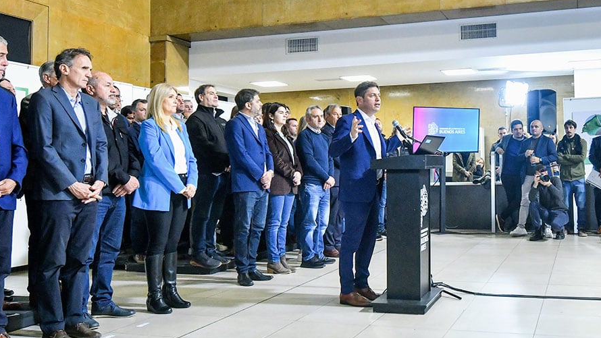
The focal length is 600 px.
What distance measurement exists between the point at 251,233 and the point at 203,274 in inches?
30.2

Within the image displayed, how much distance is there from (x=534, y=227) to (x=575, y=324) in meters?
4.50

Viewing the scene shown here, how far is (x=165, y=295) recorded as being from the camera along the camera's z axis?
14.9 feet

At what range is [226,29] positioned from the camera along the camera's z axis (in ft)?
37.1

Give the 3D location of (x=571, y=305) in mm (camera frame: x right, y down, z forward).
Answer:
(1880, 958, 3980)

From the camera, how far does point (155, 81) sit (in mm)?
11995

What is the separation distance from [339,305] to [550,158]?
482 cm

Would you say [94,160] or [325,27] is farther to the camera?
[325,27]

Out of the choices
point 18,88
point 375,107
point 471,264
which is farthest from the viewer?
point 18,88

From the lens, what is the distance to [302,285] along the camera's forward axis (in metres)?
5.26

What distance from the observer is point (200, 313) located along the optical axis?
4399 millimetres

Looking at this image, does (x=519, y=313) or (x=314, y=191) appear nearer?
(x=519, y=313)

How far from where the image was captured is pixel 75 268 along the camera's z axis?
12.7 feet

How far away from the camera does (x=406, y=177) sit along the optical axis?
13.7 feet

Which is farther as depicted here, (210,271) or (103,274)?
(210,271)

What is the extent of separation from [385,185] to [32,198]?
2207mm

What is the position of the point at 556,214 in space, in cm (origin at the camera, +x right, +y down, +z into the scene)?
(347, 63, 777)

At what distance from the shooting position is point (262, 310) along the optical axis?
4.39 m

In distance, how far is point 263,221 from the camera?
5882mm

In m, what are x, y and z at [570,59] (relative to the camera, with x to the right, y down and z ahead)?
(4.64, -1.87, 9.64)

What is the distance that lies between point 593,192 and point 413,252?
5.41 m

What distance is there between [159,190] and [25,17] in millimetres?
6652

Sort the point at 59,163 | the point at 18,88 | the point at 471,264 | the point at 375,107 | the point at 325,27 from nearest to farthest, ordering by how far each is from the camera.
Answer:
the point at 59,163 → the point at 375,107 → the point at 471,264 → the point at 18,88 → the point at 325,27
